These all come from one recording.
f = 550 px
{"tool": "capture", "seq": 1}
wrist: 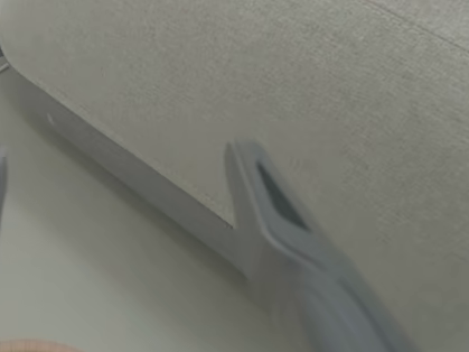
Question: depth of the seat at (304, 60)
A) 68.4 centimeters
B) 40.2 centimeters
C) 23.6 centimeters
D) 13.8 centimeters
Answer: B) 40.2 centimeters

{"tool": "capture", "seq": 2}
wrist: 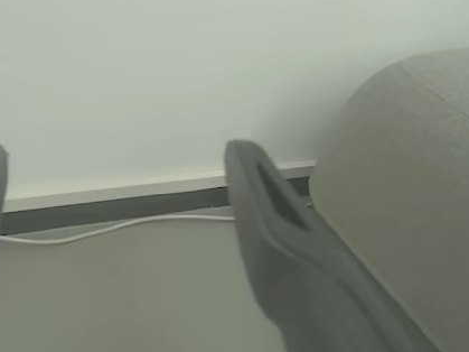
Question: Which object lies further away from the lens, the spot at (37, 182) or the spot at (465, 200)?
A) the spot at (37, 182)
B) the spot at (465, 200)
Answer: A) the spot at (37, 182)

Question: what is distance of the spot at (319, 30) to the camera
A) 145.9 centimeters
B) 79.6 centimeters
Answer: B) 79.6 centimeters

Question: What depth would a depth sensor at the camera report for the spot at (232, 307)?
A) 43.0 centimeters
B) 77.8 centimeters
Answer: B) 77.8 centimeters

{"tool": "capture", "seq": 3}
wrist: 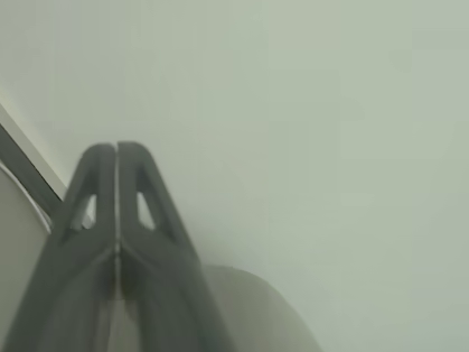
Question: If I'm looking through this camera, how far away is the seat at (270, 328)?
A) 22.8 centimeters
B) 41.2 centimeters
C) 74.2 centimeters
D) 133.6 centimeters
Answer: C) 74.2 centimeters

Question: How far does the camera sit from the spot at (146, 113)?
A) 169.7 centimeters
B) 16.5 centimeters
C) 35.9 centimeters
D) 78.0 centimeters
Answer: D) 78.0 centimeters

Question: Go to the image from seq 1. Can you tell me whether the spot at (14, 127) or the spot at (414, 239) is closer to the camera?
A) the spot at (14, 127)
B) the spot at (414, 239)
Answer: B) the spot at (414, 239)

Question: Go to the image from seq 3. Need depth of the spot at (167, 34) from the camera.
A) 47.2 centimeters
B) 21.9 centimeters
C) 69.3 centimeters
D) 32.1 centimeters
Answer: C) 69.3 centimeters

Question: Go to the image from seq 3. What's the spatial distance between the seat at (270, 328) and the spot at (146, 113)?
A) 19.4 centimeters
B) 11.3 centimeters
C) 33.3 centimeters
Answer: C) 33.3 centimeters

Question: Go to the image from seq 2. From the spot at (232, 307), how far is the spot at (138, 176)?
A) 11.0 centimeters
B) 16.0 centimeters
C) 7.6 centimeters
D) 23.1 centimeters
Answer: D) 23.1 centimeters

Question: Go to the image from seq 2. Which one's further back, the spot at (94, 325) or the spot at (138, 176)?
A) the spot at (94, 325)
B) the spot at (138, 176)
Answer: B) the spot at (138, 176)

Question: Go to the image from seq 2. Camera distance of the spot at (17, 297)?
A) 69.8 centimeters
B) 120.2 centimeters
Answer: A) 69.8 centimeters

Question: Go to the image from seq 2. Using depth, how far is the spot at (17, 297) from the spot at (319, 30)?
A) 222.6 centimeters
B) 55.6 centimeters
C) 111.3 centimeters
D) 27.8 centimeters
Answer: B) 55.6 centimeters

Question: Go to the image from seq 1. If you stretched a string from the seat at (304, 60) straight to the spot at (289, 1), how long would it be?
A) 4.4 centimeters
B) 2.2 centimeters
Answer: A) 4.4 centimeters

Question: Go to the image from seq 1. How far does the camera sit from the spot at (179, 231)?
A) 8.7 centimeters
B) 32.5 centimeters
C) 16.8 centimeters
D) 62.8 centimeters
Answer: D) 62.8 centimeters

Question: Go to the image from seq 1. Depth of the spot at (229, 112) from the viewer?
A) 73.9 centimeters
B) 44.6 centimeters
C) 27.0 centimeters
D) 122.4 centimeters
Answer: B) 44.6 centimeters

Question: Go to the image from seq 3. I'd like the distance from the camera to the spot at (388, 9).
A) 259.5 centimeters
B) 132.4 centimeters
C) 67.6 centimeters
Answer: C) 67.6 centimeters

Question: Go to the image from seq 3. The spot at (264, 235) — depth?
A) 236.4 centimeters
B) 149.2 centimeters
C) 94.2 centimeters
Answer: C) 94.2 centimeters

